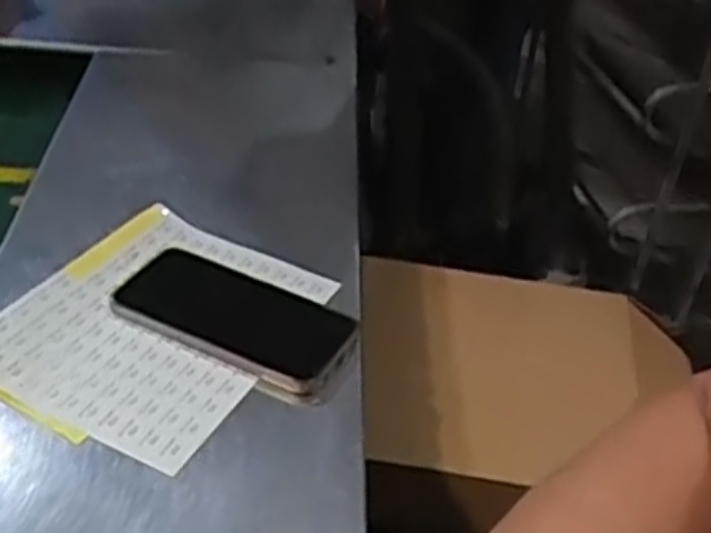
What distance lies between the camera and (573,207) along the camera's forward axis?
1253 mm

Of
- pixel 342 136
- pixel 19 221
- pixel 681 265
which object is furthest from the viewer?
pixel 681 265

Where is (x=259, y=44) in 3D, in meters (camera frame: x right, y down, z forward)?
(-0.097, -0.224, 0.946)

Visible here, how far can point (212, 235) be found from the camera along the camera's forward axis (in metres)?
0.697

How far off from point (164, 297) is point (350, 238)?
0.513ft

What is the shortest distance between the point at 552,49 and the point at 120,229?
2.164 ft

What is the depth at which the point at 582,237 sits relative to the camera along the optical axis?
128.5 centimetres

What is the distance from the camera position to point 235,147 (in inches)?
32.91

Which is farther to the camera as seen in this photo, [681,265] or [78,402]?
[681,265]

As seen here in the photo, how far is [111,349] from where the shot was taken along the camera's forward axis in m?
0.606

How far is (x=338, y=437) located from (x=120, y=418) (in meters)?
0.131

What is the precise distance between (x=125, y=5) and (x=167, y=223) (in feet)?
1.308

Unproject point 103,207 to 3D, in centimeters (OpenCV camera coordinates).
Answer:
(-19.2, -4.5, 72.0)

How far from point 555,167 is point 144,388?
2.446ft

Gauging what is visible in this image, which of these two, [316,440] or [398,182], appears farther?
[398,182]

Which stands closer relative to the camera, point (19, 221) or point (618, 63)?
point (19, 221)

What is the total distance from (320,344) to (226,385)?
0.066m

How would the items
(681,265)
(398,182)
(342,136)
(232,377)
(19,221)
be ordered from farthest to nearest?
(681,265) → (398,182) → (342,136) → (19,221) → (232,377)

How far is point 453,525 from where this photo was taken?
720 millimetres

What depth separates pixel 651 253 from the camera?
1298mm

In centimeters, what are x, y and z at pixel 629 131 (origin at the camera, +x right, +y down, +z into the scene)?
(34.7, -17.1, 117.1)

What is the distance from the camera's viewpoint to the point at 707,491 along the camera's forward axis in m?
0.320

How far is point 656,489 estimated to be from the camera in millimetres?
316
